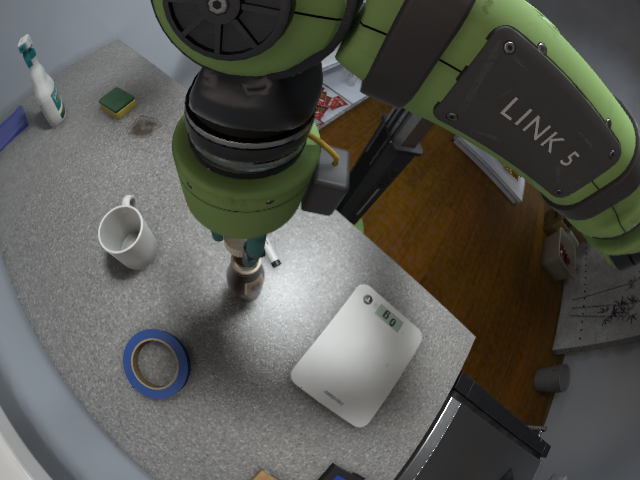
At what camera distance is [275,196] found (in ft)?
0.423

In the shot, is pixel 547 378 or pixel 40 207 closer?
pixel 40 207

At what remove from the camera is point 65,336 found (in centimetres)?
31.9

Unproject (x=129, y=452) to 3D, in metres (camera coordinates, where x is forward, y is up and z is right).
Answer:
(0.282, -0.355, -0.318)

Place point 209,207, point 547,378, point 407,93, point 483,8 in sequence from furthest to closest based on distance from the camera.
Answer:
point 547,378
point 209,207
point 407,93
point 483,8

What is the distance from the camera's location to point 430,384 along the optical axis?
47.0 centimetres

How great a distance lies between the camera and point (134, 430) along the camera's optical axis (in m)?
0.303

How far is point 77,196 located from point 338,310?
585 millimetres

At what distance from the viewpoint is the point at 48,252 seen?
0.355 m

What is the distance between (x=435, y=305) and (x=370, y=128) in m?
1.815

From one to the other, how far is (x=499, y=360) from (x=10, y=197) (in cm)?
256.7

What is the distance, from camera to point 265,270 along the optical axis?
474mm

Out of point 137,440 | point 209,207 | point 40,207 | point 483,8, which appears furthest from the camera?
point 40,207

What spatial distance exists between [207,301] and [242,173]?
0.367 m

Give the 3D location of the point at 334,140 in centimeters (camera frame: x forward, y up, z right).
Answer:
(187.3, 70.8, 10.3)

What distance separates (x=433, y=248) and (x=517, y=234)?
1143 mm

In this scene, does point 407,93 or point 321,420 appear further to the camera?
point 321,420

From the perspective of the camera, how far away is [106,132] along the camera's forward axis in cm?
48.1

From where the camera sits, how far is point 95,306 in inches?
14.17

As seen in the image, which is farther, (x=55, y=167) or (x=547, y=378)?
(x=547, y=378)

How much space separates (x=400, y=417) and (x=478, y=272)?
5.591ft

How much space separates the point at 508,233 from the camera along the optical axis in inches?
81.60

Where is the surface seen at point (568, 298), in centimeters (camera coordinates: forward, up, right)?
(193.5, -59.0, 250.6)
